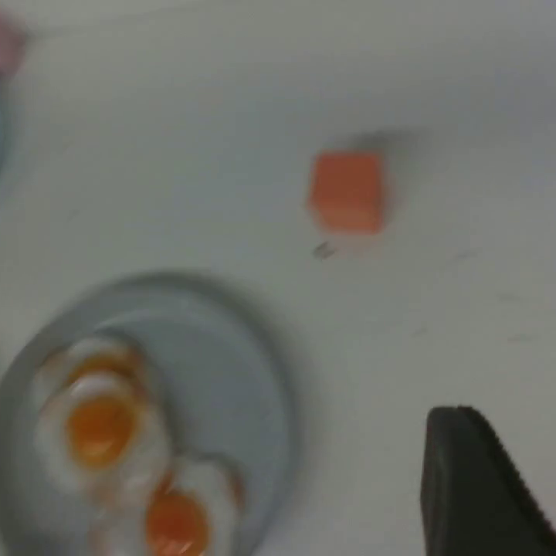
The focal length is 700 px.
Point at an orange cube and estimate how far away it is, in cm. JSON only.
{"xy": [347, 178], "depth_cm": 38.7}
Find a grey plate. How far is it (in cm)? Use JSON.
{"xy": [216, 361], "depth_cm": 40.7}
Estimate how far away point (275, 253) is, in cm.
42.4
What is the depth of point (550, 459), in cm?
33.8
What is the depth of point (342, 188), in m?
0.39
